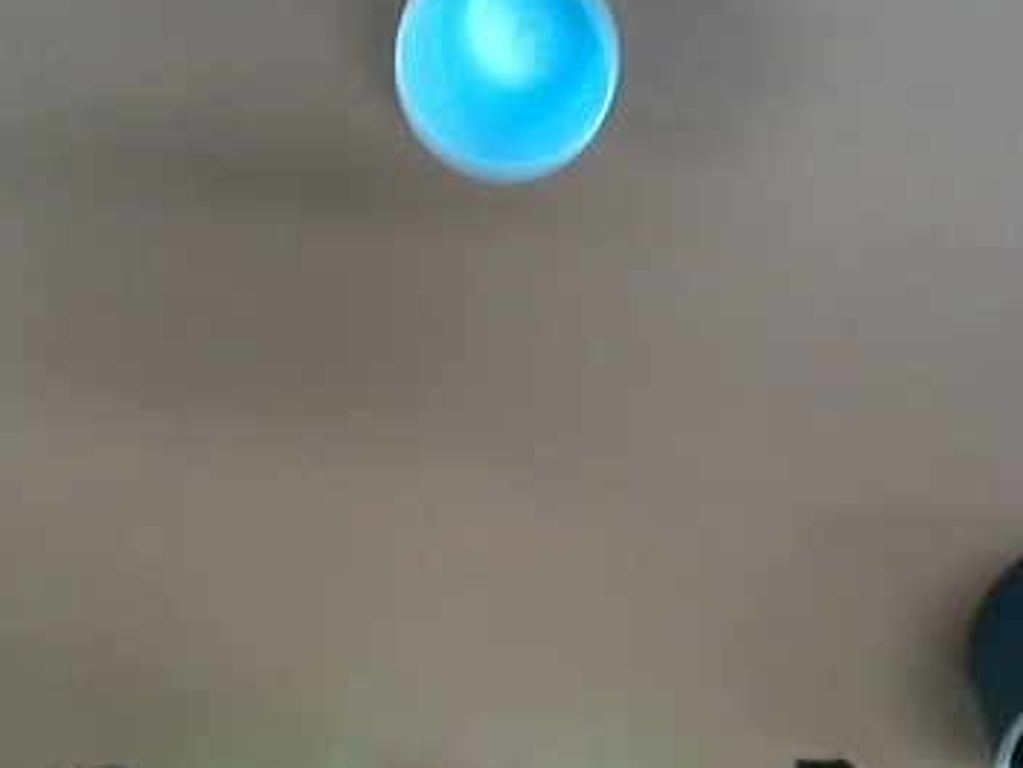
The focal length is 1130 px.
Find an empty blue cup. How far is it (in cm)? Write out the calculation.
Location: (510, 59)
Edges: (393, 62), (620, 62)
Span in the image = 620 − 393 = 227 px
Physical span ≈ 8.5 cm
Distance = focal length × physical span ÷ span in the image = 1130 × 8.5 ÷ 227 = 42.3 cm
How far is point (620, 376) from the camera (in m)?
0.53
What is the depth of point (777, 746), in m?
0.64
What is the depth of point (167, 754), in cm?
70.4
